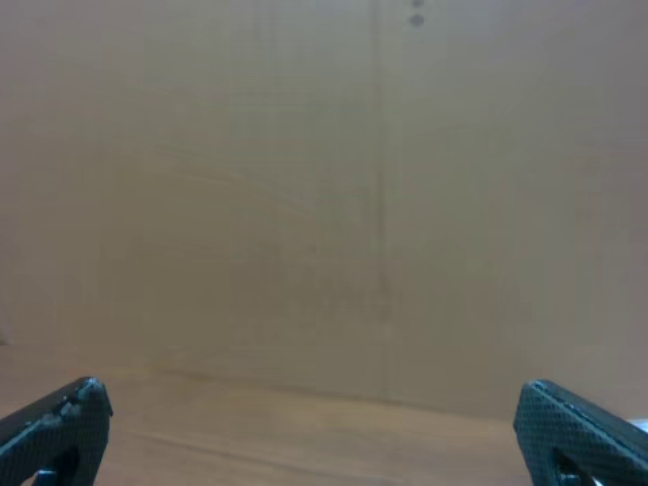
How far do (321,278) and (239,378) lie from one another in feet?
0.811

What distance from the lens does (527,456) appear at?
93 mm

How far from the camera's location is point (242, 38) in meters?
0.569

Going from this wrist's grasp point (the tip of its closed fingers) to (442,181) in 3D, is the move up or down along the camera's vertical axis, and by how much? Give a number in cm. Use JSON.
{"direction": "up", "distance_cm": 11.2}

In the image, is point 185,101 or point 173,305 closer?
point 185,101

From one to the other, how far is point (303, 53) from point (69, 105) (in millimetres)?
392

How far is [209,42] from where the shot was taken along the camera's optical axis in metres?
0.581

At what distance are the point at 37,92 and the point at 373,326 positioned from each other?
643 mm

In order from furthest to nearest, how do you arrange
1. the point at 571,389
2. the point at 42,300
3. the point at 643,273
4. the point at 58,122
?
the point at 42,300, the point at 58,122, the point at 571,389, the point at 643,273

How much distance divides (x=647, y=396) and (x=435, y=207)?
0.364 metres

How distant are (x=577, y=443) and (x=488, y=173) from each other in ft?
1.665

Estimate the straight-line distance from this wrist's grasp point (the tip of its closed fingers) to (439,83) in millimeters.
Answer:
506

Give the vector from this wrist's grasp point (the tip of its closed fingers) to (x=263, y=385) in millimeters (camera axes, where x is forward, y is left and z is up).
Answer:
(638, 98, -204)

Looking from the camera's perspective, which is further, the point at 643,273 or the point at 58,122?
the point at 58,122

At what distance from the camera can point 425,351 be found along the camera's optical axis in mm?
635

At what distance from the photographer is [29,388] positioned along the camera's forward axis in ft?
2.503

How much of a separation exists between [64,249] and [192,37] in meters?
0.444

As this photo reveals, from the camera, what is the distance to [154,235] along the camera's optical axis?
701 mm

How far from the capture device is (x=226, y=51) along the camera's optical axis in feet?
1.901

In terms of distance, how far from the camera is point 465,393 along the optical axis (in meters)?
0.637

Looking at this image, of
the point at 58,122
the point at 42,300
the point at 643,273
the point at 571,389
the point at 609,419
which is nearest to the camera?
the point at 609,419

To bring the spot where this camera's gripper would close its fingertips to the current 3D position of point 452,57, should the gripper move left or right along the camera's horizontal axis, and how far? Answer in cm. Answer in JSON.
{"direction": "right", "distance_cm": 15.3}

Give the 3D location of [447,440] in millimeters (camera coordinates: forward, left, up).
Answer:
(590, -165, -265)

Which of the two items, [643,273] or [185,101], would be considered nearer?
[643,273]

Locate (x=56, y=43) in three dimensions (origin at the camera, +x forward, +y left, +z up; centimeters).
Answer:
(64.4, 40.5, 30.1)

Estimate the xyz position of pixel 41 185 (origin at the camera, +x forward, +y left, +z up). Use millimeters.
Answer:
(735, 487, 99)

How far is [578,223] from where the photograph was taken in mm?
532
